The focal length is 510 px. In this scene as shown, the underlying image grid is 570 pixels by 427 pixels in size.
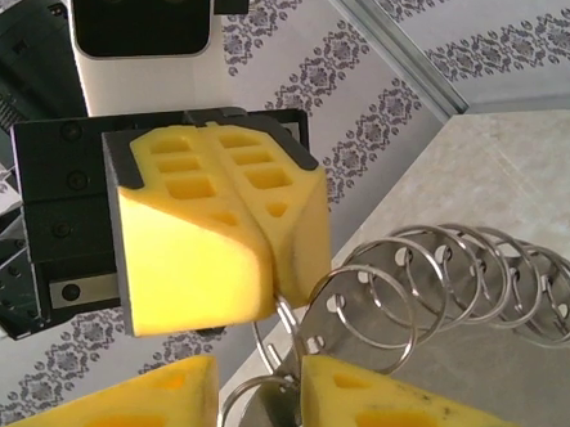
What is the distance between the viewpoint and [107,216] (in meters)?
0.159

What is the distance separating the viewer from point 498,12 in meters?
0.619

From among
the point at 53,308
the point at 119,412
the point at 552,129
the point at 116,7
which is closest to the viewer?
the point at 119,412

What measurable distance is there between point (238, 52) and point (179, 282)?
0.719 meters

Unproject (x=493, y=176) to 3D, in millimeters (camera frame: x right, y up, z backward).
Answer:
(255, 46, -632)

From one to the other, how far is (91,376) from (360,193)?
523 mm

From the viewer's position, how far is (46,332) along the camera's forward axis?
0.758 m

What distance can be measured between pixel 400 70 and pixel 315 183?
0.782m

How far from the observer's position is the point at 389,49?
0.822 meters

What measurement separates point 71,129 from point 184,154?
0.046 metres

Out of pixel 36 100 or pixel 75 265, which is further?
pixel 36 100

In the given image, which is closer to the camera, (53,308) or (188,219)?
(188,219)

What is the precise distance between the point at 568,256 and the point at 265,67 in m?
0.506

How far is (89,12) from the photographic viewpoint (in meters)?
0.141

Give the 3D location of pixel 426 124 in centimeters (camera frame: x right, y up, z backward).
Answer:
(24.3, 15.4, -87.8)

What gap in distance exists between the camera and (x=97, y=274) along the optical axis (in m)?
0.169

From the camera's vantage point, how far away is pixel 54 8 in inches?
8.27

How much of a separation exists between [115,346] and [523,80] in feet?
2.346

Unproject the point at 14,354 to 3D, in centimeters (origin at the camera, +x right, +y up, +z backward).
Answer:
(-40.9, -21.3, -75.0)

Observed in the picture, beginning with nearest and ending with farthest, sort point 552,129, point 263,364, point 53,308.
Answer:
point 53,308 < point 552,129 < point 263,364

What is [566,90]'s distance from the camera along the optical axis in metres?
0.651

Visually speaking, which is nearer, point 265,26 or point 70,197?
point 70,197

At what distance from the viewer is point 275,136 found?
5.62 inches
